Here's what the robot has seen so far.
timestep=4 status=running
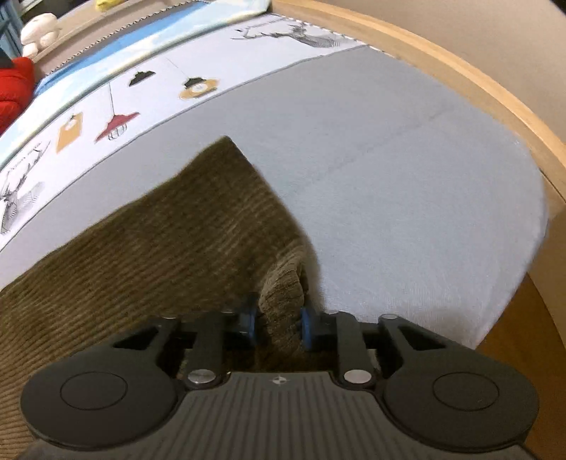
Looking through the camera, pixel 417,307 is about 160 millimetres away.
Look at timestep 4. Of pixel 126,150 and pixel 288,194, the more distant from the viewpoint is pixel 126,150.
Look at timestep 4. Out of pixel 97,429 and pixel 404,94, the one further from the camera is pixel 404,94.
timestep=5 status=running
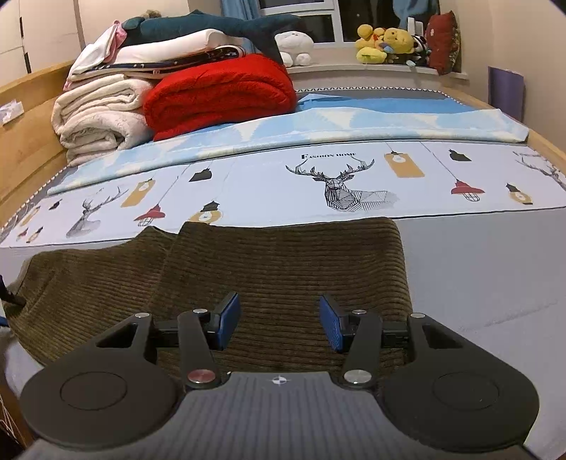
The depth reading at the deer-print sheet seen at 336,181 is 492 millimetres.
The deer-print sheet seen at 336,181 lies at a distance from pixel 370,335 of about 444 millimetres.
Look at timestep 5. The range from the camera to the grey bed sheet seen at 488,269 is 269 millimetres.
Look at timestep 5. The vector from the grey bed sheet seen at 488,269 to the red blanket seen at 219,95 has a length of 931 millimetres.
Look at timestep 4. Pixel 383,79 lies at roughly 303 millimetres from the camera.
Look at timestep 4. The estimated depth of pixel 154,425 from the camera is 38 millimetres.
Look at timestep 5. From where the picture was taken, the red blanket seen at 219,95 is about 836 millimetres away.
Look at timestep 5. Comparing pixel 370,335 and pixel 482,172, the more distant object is pixel 482,172.
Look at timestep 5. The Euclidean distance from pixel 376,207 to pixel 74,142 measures 1378 millimetres.
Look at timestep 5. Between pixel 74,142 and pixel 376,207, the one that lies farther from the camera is pixel 74,142.
